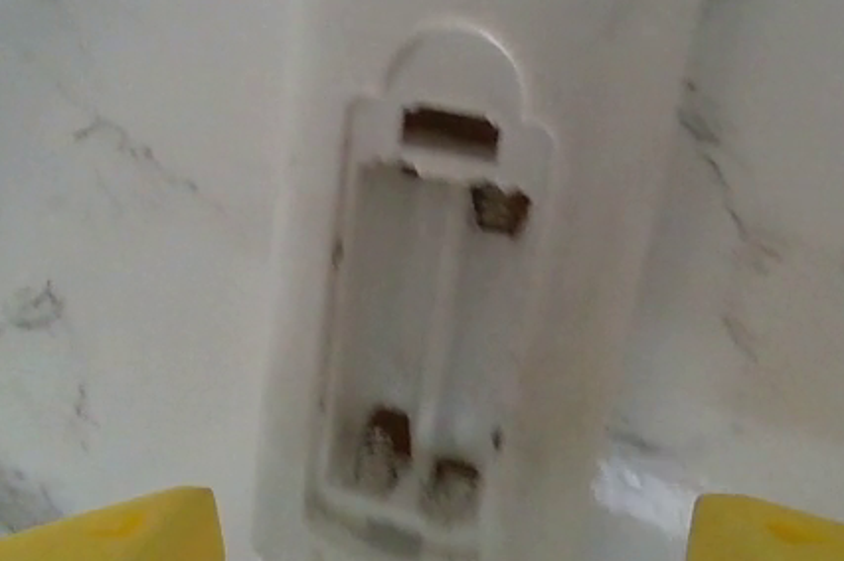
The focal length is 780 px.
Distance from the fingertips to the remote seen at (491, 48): 57 millimetres.
